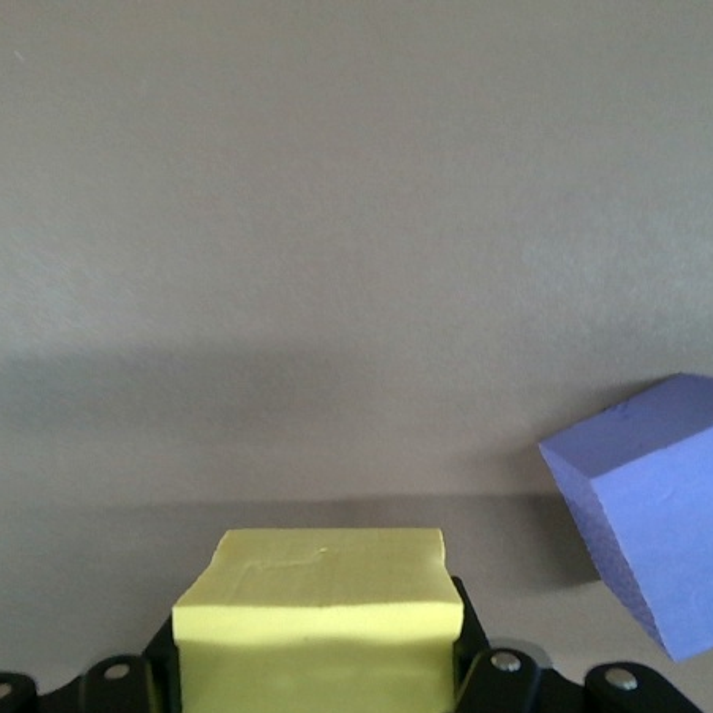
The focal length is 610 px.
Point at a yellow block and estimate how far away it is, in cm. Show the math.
Pixel: (316, 633)
Endpoints: (177, 644), (451, 644)
Span in the image = 451 - 177 = 274 px
Physical span ≈ 5.7 cm
Depth = focal length · physical span / span in the image = 610 · 5.7 / 274 = 12.7 cm
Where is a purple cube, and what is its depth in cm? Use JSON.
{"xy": [696, 486], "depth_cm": 17.0}
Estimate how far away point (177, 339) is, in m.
0.229
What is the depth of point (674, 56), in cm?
21.5
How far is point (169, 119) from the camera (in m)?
0.223
